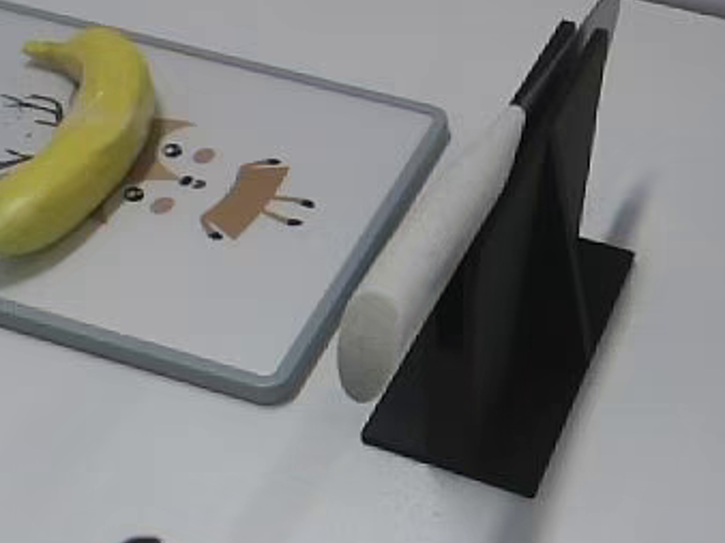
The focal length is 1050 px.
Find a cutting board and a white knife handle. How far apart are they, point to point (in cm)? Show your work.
Cutting board: pixel (213, 271), depth ≈ 49.5 cm
White knife handle: pixel (389, 307), depth ≈ 28.4 cm
Difference across the image ≈ 10.4 cm
Depth difference = 49.5 − 28.4 = 21.1 cm
Straight-line distance = √(difference across the image² + depth difference²) = √(10.4² + 21.1²) = 23.5 cm
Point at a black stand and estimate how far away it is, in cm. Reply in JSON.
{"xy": [479, 395], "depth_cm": 40.8}
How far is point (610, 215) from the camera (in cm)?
53.7
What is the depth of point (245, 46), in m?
0.62
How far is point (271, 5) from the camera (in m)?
0.65
